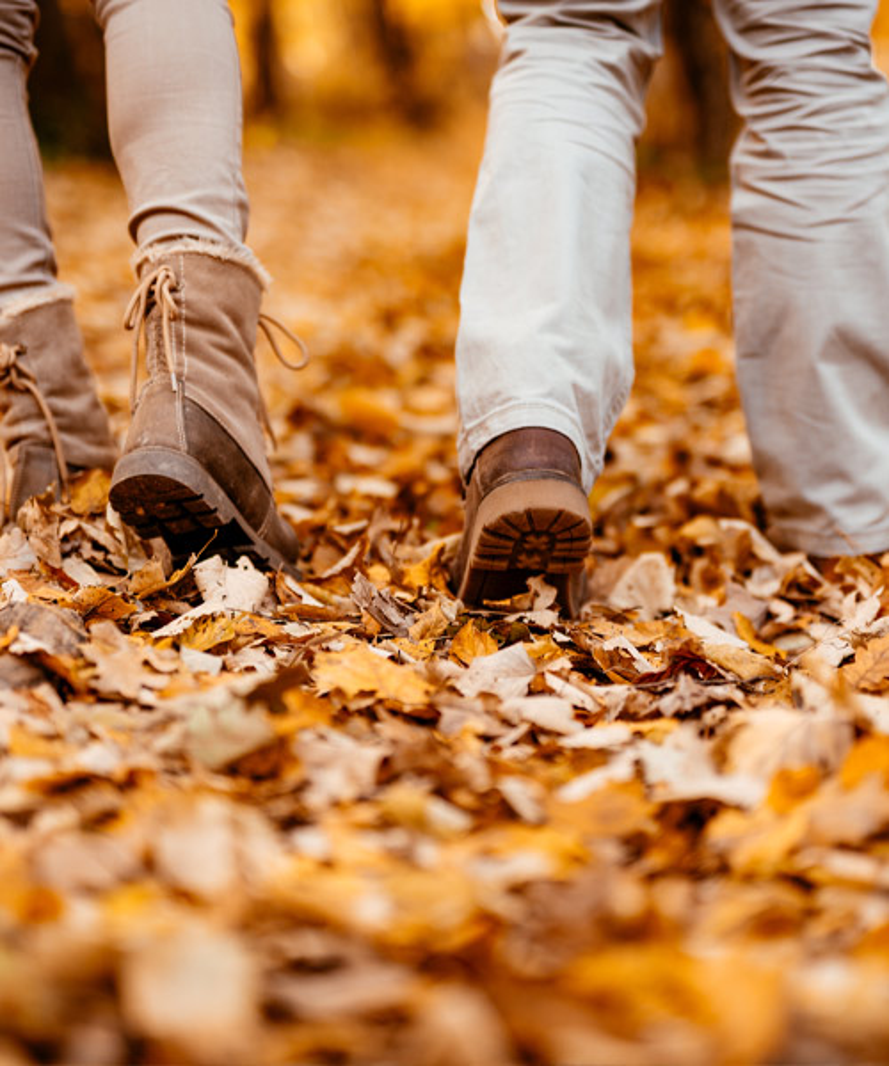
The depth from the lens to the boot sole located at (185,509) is 1.21 metres.
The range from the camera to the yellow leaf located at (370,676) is 1.08 metres.
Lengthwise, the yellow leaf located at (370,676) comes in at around 0.08 metres.
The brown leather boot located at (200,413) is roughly 0.10 metres across.
